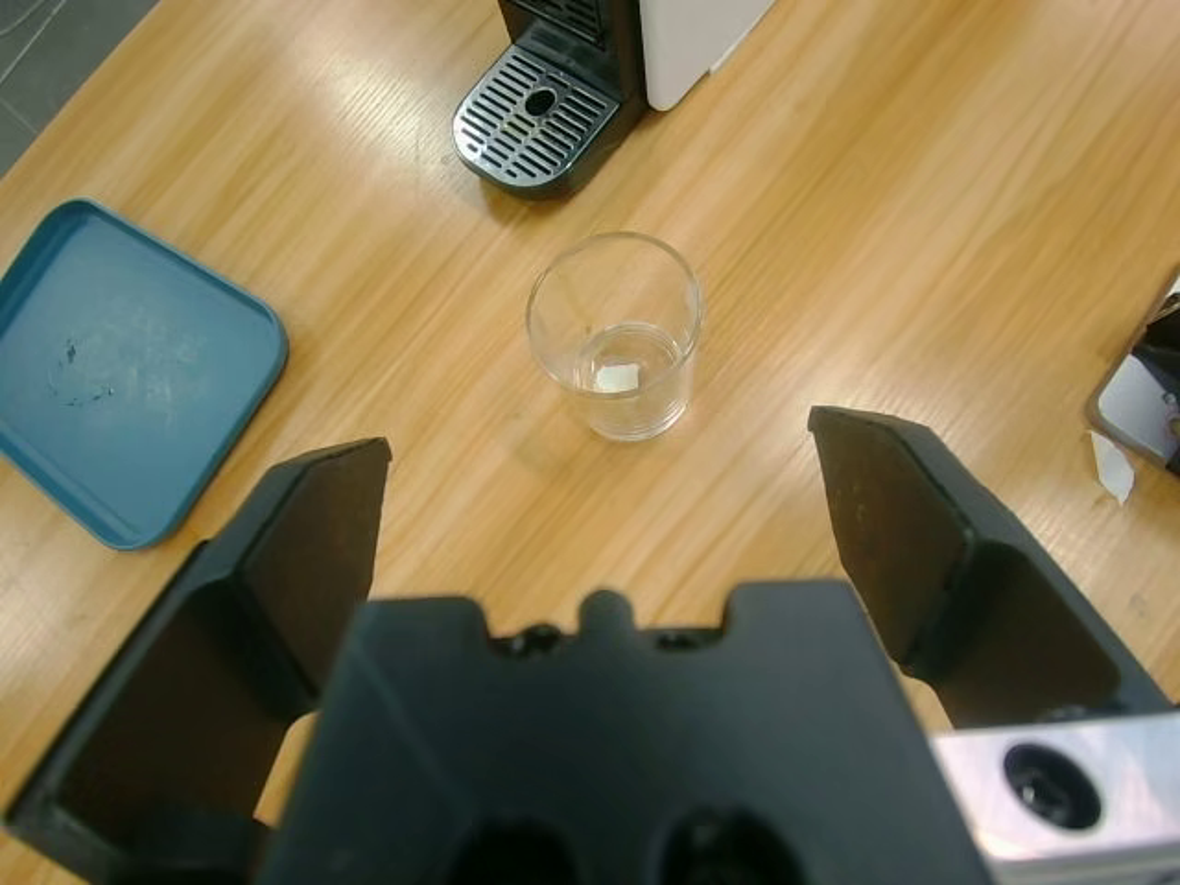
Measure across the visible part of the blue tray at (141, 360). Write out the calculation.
Actual span: about 17.1 cm
Opposite edges: (37, 482), (186, 258)
Span in the image = sqrt((186 - 37)^2 + (482 - 258)^2) = 269 px
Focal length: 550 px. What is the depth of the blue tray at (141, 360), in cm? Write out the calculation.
Distance from the camera = focal length * actual span / span in the image = 550 * 17.1 / 269 = 35.0 cm
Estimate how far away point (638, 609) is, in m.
0.278
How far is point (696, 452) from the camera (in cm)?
28.8
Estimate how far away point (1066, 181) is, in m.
0.285
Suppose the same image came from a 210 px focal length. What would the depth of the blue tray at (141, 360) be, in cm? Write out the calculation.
Distance from the camera = focal length * actual span / span in the image = 210 * 17.1 / 269 = 13.3 cm
